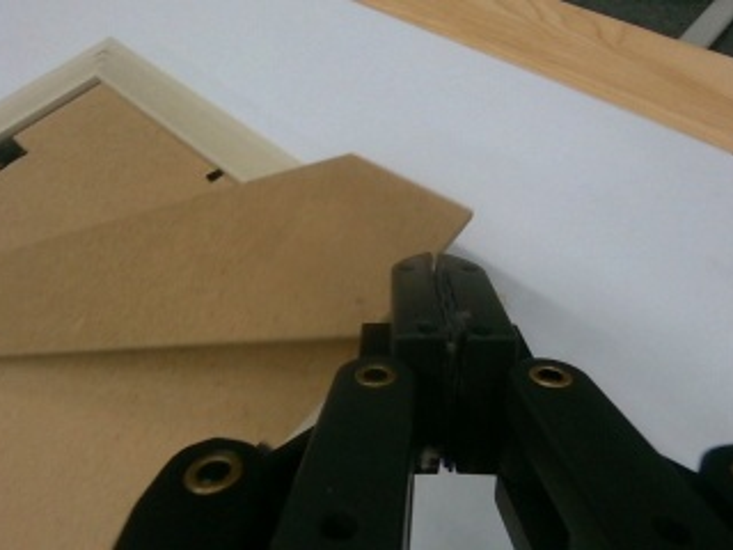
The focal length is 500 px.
The z-distance from the camera to the point at (246, 331) is 14.3 centimetres.
As far as I can tell, the point at (548, 287) is 18.7 centimetres from the camera.
A straight line from the point at (246, 331) to the point at (298, 118) would be 14.2 centimetres long.
The picture puts the point at (489, 257) at a depth of 19.7 centimetres.
With the point at (580, 360) set to zero depth, the point at (298, 118) sits at 7.8 centimetres.
The distance from the camera to the point at (101, 388) is 18.4 centimetres.
The camera is separated from the point at (69, 516) by 16.2 centimetres.
